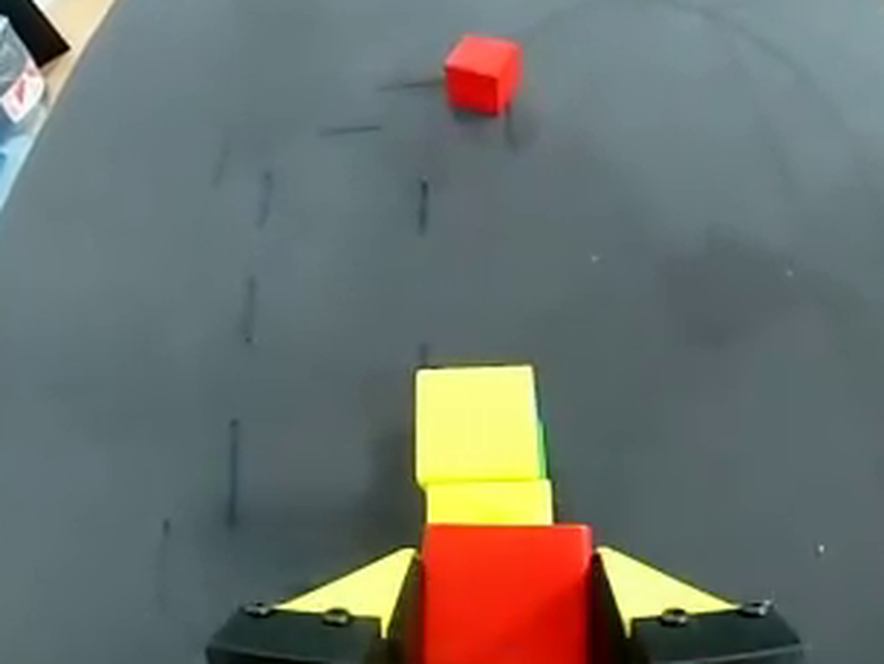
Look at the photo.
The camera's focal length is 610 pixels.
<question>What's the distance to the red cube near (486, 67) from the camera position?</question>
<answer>about 294 millimeters</answer>
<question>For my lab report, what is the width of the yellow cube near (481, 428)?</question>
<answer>about 30 millimeters</answer>
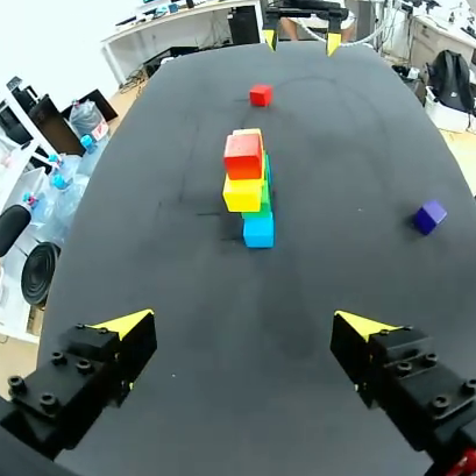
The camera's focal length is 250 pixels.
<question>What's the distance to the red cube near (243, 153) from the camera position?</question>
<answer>about 200 millimeters</answer>
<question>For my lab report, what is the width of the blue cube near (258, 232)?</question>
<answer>about 32 millimeters</answer>
